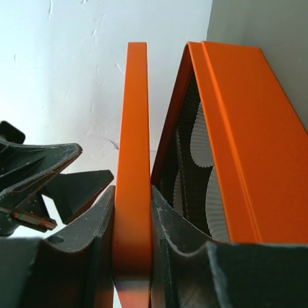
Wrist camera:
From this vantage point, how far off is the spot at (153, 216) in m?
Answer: 0.103 meters
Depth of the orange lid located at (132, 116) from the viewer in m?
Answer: 0.142 meters
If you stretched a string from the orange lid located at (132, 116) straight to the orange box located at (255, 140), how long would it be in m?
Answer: 0.069 meters
